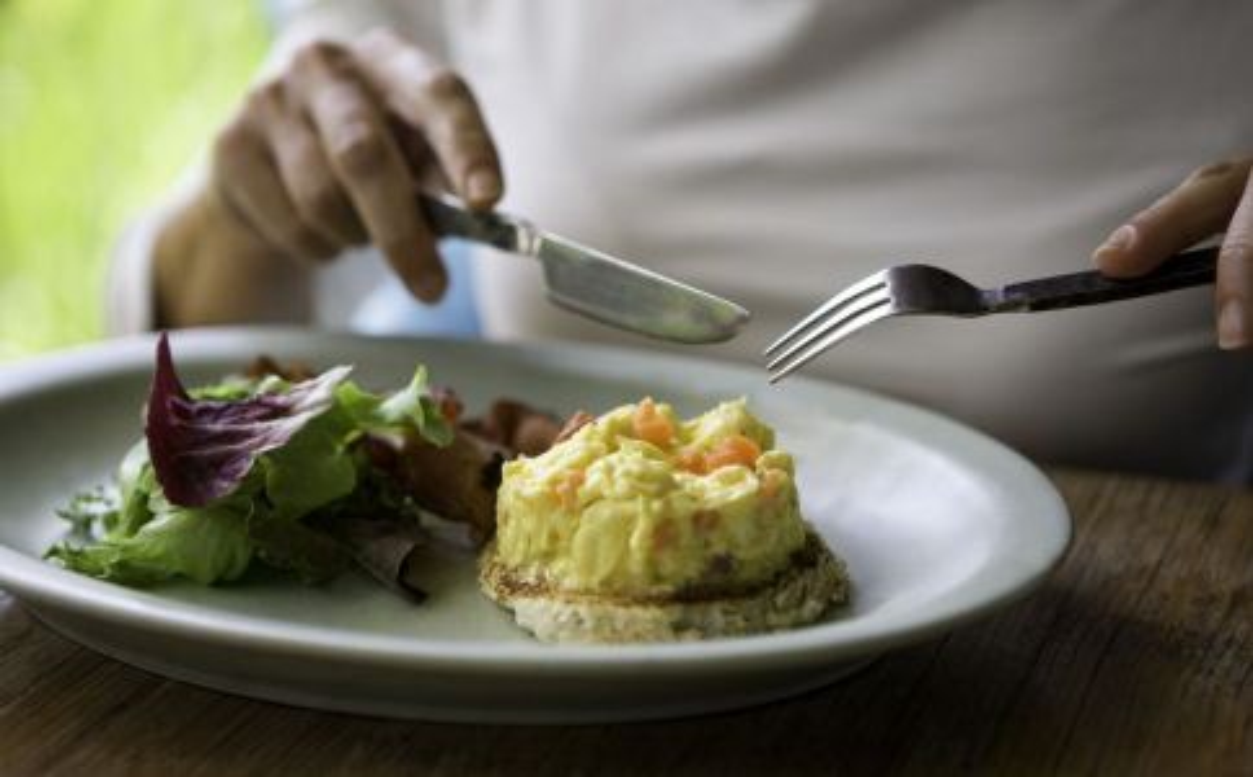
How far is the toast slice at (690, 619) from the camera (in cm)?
52.3
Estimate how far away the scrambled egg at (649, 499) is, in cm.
52.9
